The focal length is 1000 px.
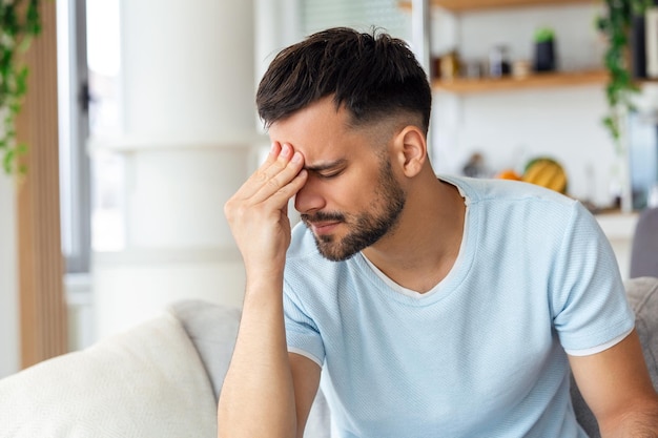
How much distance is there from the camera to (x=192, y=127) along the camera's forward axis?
9.29ft

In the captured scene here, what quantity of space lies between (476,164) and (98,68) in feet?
7.25

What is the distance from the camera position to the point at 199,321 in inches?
77.8

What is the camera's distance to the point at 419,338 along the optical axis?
5.43ft

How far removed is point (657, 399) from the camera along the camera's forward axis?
1594mm

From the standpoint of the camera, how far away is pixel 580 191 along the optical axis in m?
5.73

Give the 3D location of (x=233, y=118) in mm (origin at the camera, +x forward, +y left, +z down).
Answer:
(2867, 274, -290)

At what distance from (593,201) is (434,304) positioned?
163 inches

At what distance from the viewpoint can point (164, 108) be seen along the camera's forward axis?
2832 mm

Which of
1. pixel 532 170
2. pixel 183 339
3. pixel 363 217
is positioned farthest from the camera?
pixel 532 170

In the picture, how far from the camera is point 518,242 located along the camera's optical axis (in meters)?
1.67

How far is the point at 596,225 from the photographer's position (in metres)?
1.66

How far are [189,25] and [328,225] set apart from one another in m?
1.41

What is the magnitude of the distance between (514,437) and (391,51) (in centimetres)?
69

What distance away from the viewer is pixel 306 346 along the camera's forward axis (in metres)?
1.66

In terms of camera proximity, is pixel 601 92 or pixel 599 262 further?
pixel 601 92

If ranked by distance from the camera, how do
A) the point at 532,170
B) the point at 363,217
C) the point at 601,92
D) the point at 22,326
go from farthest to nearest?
the point at 601,92 → the point at 22,326 → the point at 532,170 → the point at 363,217

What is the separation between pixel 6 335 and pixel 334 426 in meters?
3.33

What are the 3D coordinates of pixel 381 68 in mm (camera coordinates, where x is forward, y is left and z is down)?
(1654, -86, -249)

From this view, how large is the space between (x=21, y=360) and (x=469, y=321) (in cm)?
366

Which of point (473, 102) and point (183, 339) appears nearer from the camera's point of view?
point (183, 339)

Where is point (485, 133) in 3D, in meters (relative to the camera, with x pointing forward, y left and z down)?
(5.88, -0.92, -0.50)

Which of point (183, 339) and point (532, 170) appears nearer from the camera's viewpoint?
point (183, 339)
